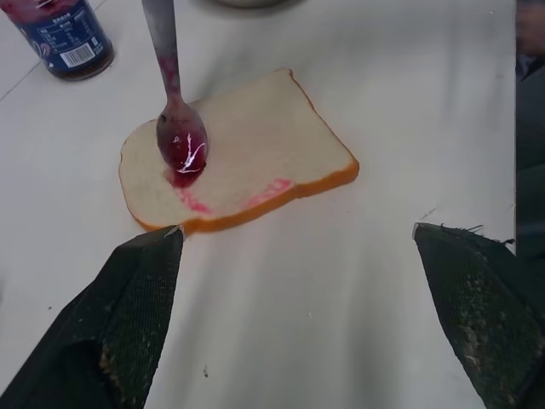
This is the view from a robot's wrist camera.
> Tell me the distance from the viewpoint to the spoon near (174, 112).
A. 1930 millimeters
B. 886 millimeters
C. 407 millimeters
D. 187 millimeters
D
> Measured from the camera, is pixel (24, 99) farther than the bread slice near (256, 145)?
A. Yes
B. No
A
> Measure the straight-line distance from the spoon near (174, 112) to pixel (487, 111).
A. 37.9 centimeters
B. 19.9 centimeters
B
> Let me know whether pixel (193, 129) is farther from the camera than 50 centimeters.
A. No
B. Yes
A
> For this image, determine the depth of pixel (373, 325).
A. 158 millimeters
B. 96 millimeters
A
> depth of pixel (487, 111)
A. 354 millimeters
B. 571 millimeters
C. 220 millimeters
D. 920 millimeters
C
